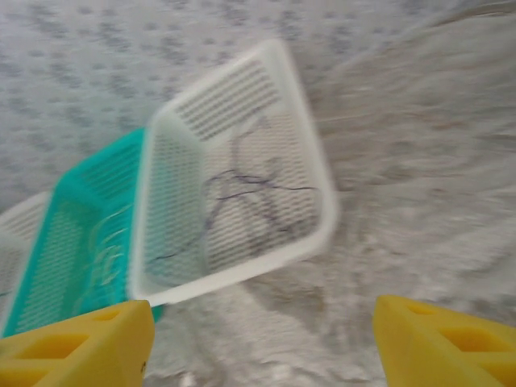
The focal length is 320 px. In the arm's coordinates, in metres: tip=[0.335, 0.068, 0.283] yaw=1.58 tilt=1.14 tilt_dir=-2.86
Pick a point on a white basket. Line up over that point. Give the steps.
White basket: pixel (237, 199)
Spot straight below the gripper: (415, 379)
Gap right in the picture ≈ -0.185 m
Gap up in the picture ≈ 0.252 m
Picture right, in the arm's axes = (cos(yaw), sin(yaw)) = (cos(1.58), sin(1.58)) = (-0.009, 1.000)
Picture up, in the arm's axes = (-sin(yaw), cos(yaw)) = (-1.000, -0.009)
Move = gap right × picture right + gap up × picture up = -0.185 × (-0.009, 1.000) + 0.252 × (-1.000, -0.009) = (-0.250, -0.187) m
Goal = tip + move = (0.335, 0.068) + (-0.250, -0.187) = (0.085, -0.119) m
Length of the move = √((-0.250)² + (-0.187)²) = 0.312 m
Already lined up (within 0.02 m)? 0.312 ≥ 0.02, so no
